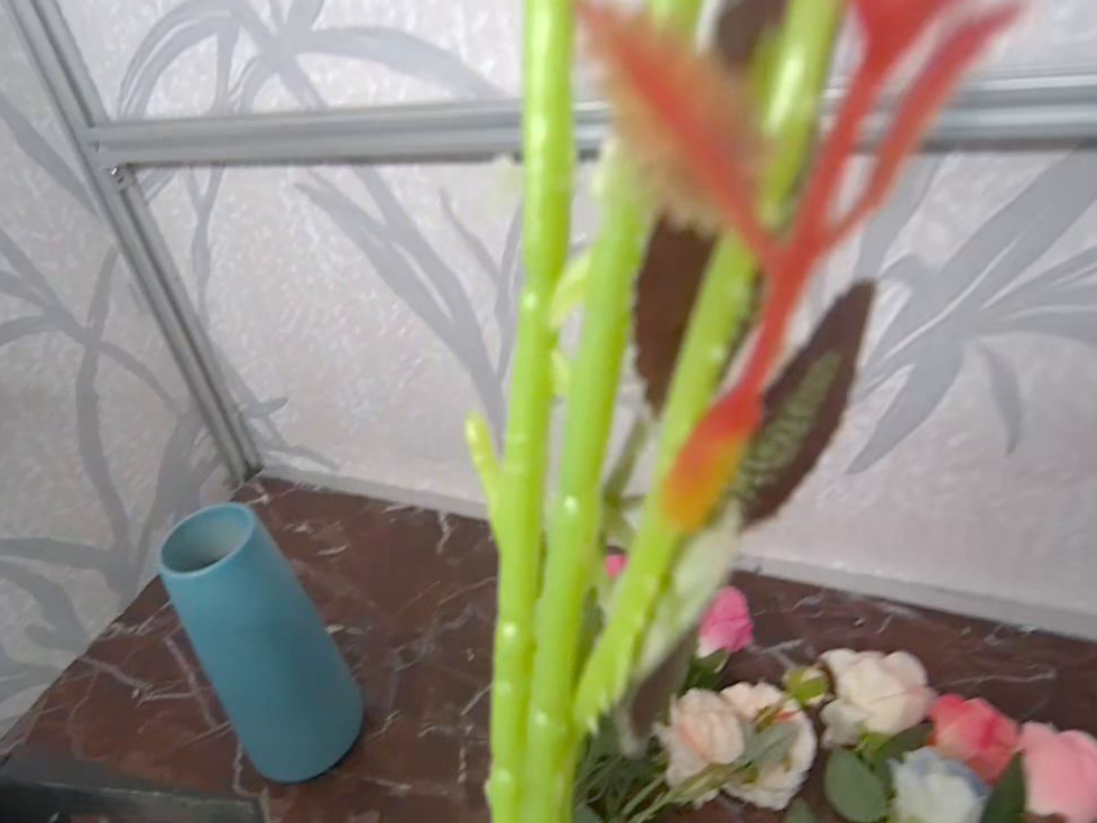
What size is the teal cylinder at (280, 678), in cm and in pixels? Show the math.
Real size ≈ 21.9 cm
Edge pixels: (196, 514), (327, 769)
Size in the image = √((327 - 196)² + (769 - 514)²) = 287 px
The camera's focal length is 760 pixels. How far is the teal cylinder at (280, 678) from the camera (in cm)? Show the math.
Depth = focal length · real size / size in the image = 760 · 21.9 / 287 = 58.0 cm
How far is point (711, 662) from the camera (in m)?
0.580
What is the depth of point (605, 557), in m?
0.072
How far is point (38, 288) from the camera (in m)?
0.756
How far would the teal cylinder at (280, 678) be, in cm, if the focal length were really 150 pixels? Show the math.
Depth = focal length · real size / size in the image = 150 · 21.9 / 287 = 11.4 cm
